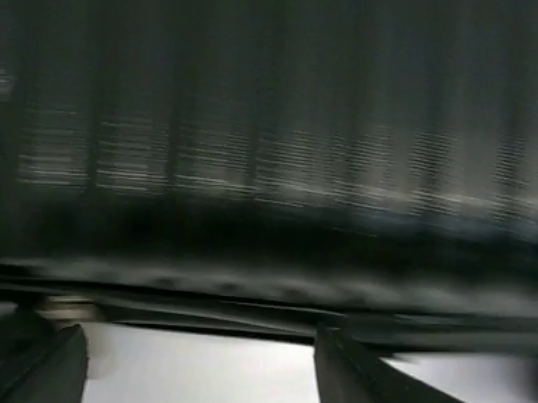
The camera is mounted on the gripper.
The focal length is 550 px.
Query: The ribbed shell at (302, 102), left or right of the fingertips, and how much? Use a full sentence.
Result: To line the gripper up with the ribbed shell at (302, 102), it needs to move 3.1cm to the right.
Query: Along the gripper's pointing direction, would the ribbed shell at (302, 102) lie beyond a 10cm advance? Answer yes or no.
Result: no
